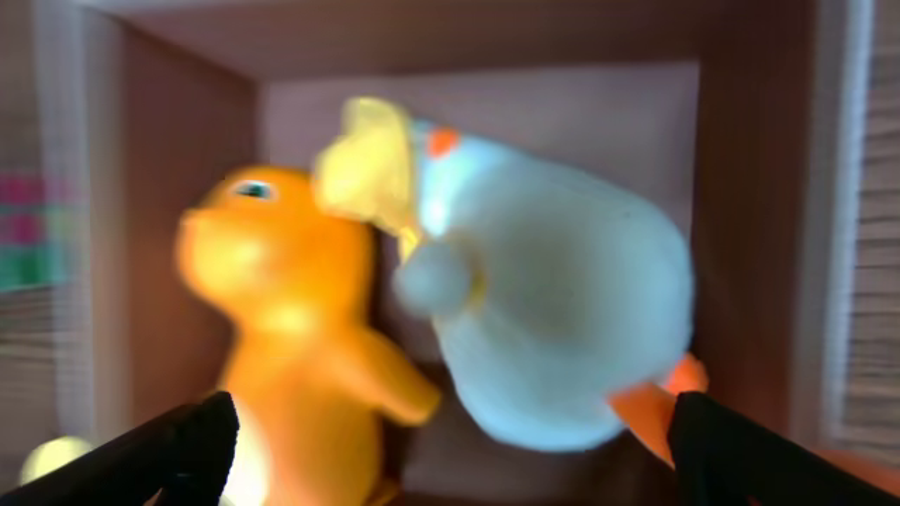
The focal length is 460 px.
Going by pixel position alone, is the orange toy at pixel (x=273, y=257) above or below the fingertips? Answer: above
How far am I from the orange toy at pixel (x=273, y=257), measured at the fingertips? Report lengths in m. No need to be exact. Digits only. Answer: 0.08
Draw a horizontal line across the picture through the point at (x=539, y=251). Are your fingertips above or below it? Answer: below
